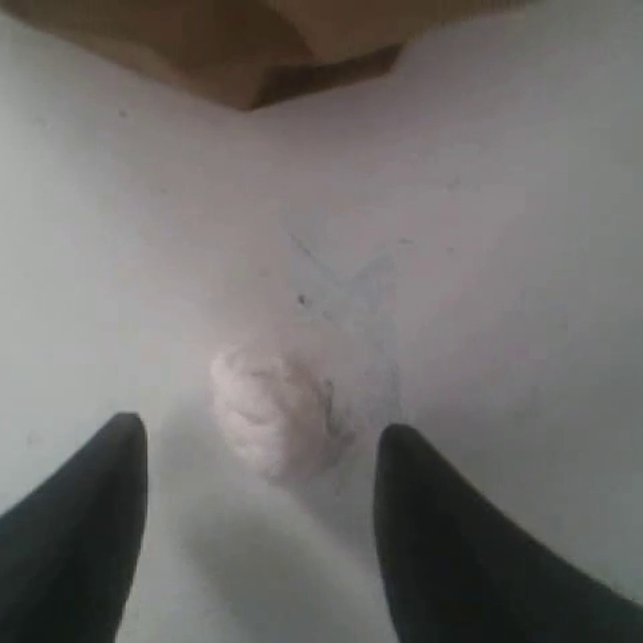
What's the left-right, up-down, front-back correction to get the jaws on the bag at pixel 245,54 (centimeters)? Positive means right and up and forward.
-0.2, 7.1, -0.3
